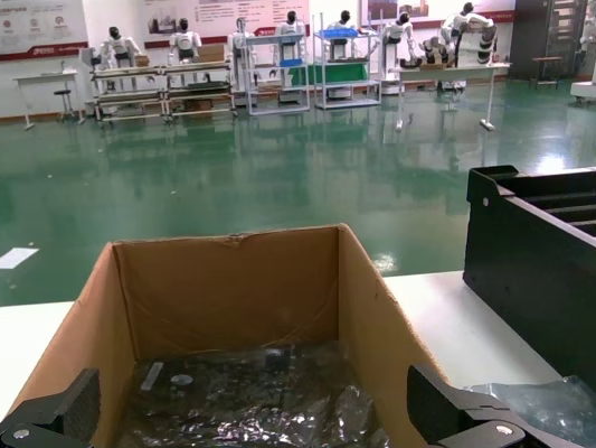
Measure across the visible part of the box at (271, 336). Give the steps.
Actual size ≈ 25.1 cm
Endpoints: (58, 331), (420, 341)
Apparent size = √((420 − 58)² + (341 − 331)²) = 362 px
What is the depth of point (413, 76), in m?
4.365
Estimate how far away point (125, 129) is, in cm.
612.4
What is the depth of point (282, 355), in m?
0.464
